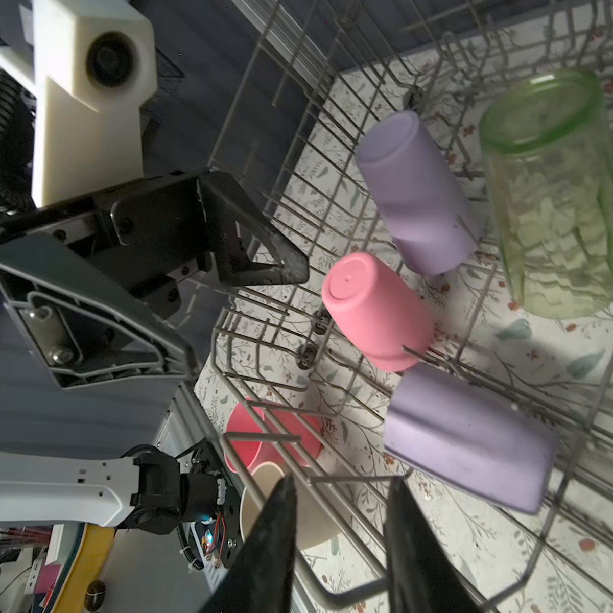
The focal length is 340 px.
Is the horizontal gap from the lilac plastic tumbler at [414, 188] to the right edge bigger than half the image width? no
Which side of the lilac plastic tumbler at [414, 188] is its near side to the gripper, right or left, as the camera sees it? left
